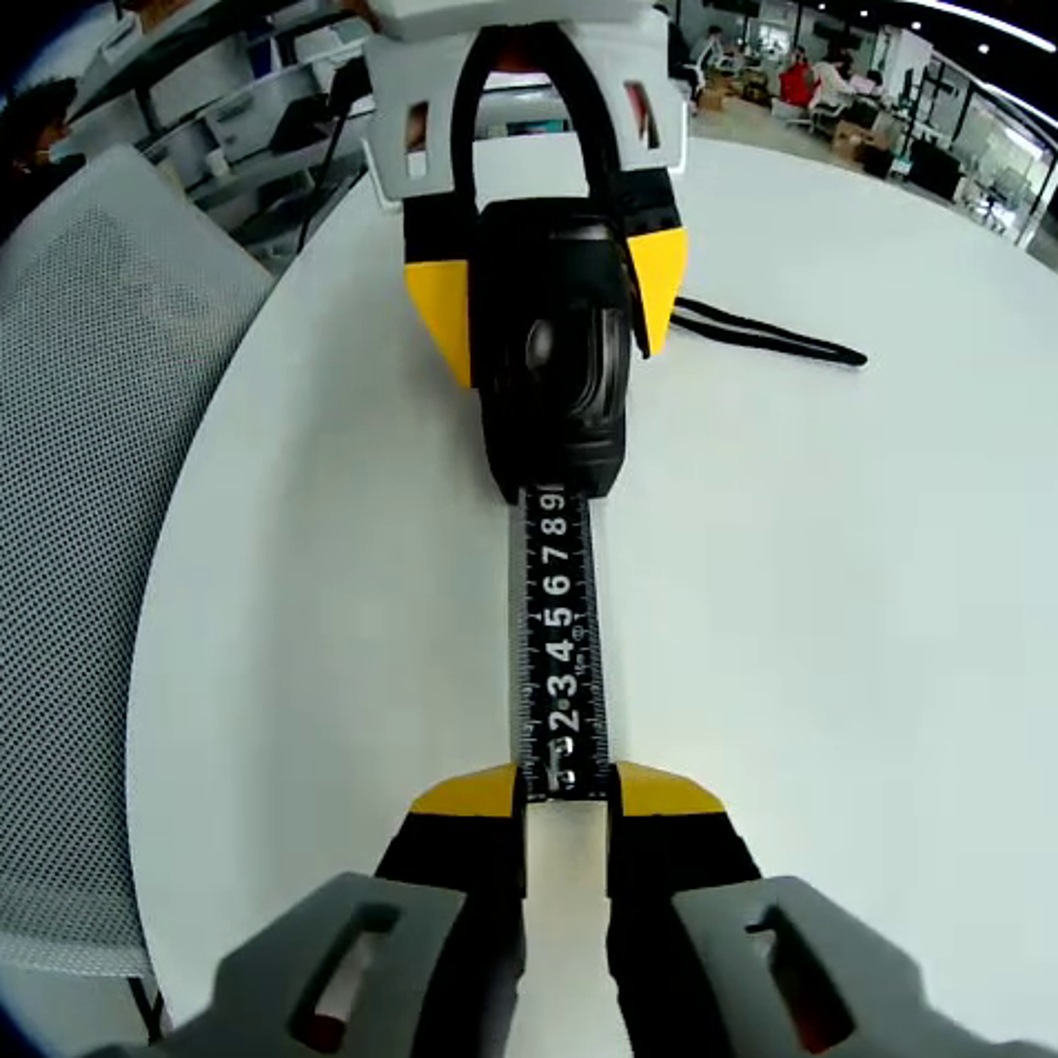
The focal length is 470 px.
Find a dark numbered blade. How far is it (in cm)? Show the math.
Position in the image: (560, 655)
Edge pixels: (524, 644), (599, 644)
Size in the image = 599 - 524 = 75 px
Physical size ≈ 2.1 cm
Distance = focal length × physical size / size in the image = 470 × 2.1 / 75 = 13.2 cm
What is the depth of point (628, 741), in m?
0.128
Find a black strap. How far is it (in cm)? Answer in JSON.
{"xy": [737, 331], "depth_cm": 19.7}
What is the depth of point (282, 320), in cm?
22.3
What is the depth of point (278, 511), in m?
0.163
